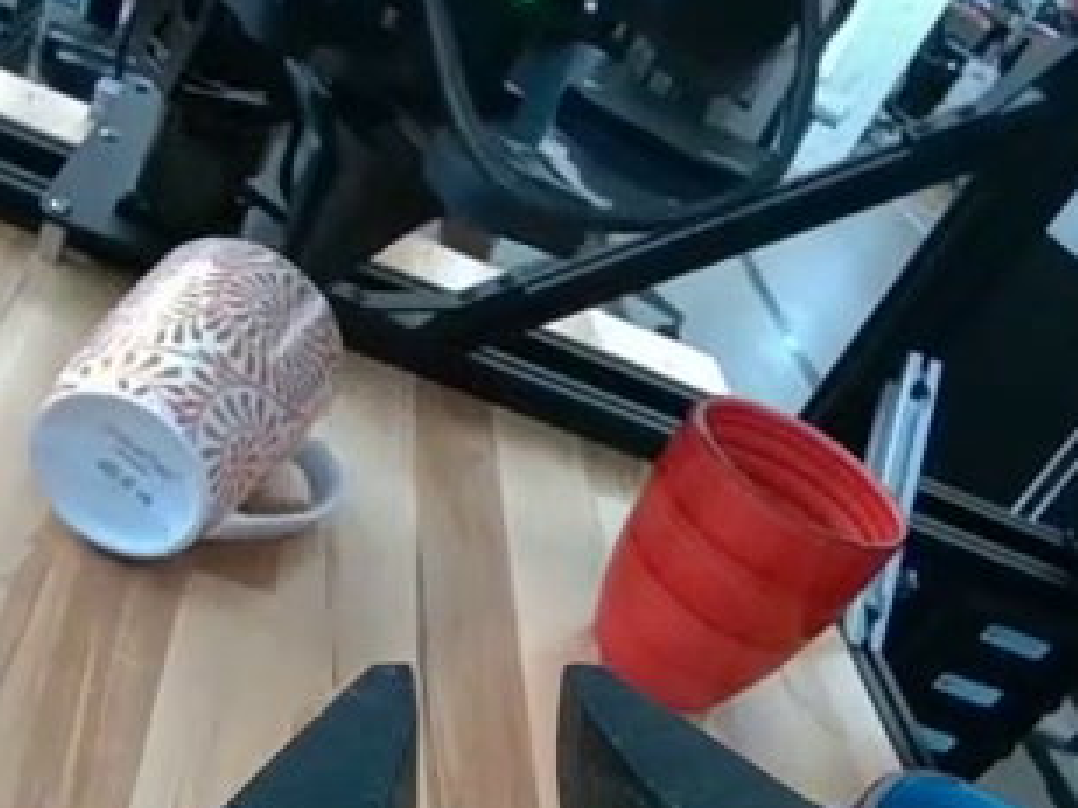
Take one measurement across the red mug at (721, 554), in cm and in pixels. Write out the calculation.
Real span ≈ 8.1 cm
Edges: (643, 491), (818, 631)
Span in the image = √((818 - 643)² + (631 - 491)²) = 224 px
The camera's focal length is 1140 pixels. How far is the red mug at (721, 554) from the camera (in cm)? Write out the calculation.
Distance = focal length × real span / span in the image = 1140 × 8.1 / 224 = 41.2 cm
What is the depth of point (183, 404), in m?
0.343
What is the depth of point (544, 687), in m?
0.431
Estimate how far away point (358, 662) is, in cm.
40.0
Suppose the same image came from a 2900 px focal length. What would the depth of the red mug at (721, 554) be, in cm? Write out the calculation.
Distance = focal length × real span / span in the image = 2900 × 8.1 / 224 = 104.9 cm
